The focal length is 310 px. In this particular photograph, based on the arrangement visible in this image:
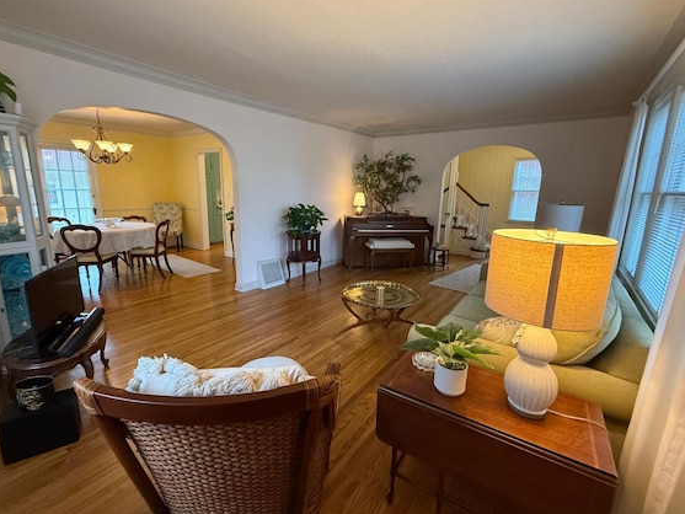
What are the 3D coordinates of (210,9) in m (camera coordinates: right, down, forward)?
(-0.84, -1.58, 1.95)

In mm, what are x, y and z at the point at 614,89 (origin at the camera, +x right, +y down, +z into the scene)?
(2932, -1821, 3489)

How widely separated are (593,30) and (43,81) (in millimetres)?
4183

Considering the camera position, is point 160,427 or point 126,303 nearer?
point 160,427

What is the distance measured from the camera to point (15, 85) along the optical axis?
229 centimetres

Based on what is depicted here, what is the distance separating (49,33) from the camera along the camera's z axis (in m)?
2.26

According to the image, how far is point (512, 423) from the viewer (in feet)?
4.04

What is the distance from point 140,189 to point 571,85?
7.46m

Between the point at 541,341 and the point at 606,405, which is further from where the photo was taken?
the point at 606,405

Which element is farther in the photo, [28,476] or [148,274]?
[148,274]

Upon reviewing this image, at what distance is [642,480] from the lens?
3.89ft

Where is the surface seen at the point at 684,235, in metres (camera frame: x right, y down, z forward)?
(1.24, -0.08, 1.20)

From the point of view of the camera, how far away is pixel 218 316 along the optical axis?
3.52 metres

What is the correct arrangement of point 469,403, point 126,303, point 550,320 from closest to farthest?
1. point 550,320
2. point 469,403
3. point 126,303

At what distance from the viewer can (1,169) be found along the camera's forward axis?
217cm

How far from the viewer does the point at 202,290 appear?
4.33 metres

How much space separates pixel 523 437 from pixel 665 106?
124 inches

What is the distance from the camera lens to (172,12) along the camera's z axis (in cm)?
199

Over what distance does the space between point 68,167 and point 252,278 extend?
4.32 m

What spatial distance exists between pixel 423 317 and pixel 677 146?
98.4 inches

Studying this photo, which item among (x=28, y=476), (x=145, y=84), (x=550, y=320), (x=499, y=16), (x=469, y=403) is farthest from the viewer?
(x=145, y=84)

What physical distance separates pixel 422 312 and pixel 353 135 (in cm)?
366

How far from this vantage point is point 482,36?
2326 millimetres
